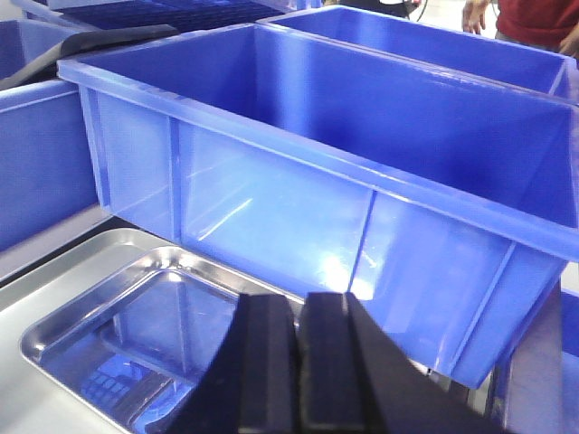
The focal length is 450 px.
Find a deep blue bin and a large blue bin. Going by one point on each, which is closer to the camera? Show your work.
Deep blue bin: at (47, 180), depth ≈ 47.6 cm
Large blue bin: at (318, 165), depth ≈ 33.1 cm
Compare the depths: 33.1 < 47.6
Answer: large blue bin
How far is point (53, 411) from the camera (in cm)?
32.5
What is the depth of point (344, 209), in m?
0.350
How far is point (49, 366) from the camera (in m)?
0.353
